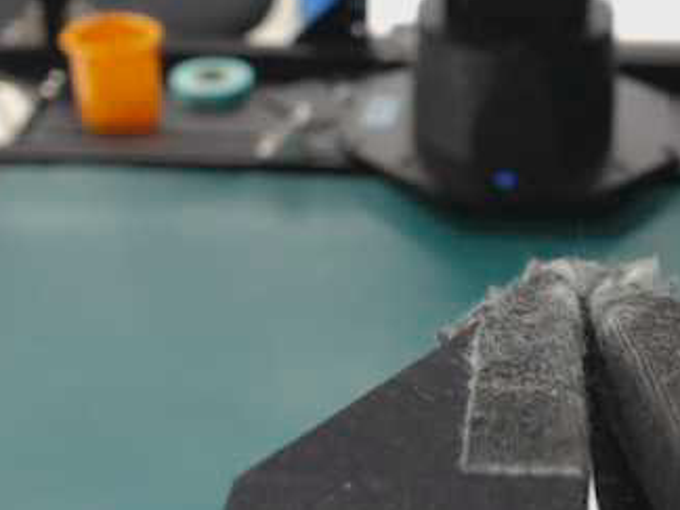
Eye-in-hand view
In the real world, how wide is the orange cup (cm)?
5.2
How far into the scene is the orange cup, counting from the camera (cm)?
82.3
